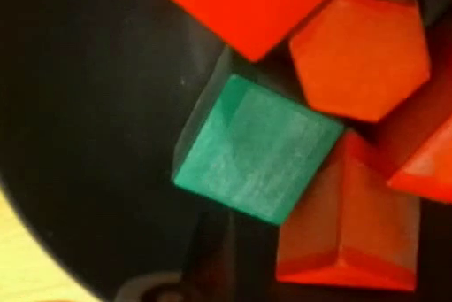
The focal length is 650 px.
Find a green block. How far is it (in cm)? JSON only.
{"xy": [256, 142], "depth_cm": 18.6}
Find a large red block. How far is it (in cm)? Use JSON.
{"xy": [448, 137], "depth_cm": 17.5}
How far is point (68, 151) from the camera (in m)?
0.176
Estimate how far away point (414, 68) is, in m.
0.173
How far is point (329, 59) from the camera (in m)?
0.172
